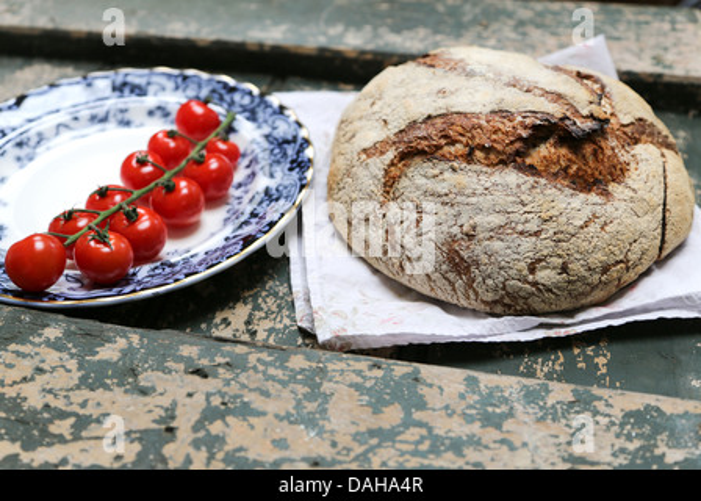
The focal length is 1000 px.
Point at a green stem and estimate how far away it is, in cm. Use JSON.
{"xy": [154, 183], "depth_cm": 60.1}
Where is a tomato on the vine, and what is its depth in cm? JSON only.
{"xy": [104, 255], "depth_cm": 55.2}
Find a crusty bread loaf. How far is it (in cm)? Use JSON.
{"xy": [506, 182], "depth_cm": 56.0}
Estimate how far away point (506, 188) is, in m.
0.558
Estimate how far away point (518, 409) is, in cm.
48.4
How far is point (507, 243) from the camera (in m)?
0.552
